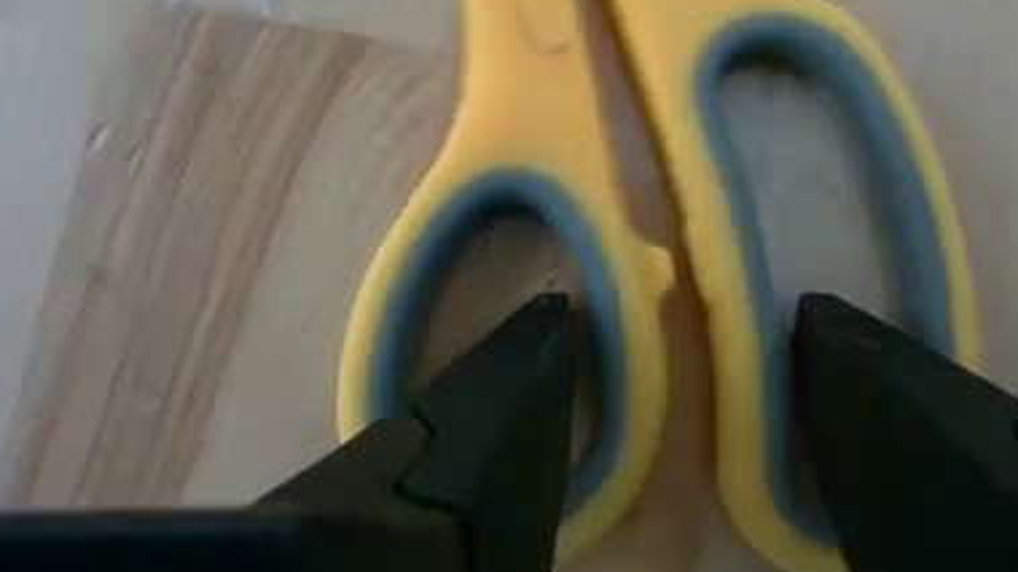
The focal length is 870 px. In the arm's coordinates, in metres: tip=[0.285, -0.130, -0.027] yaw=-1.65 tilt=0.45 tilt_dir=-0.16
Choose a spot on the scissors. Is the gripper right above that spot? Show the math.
Scissors: pixel (721, 226)
Where the gripper would land: (688, 327)
Offset right in the image ≈ 0.001 m
Offset up in the image ≈ 0.012 m
Image right, in the arm's axes = (cos(yaw), sin(yaw)) = (cos(-1.65), sin(-1.65)) = (-0.079, -0.997)
Image up, in the arm's axes = (-sin(yaw), cos(yaw)) = (0.997, -0.079)
Move = offset right × image right + offset up × image up = 0.001 × (-0.079, -0.997) + 0.012 × (0.997, -0.079) = (0.012, -0.002) m
Goal = tip + move = (0.285, -0.130) + (0.012, -0.002) = (0.297, -0.132) m
Distance to move = √(0.012² + (-0.002)²) = 0.012 m
Lined up (within 0.02 m)? 0.012 < 0.02, so yes
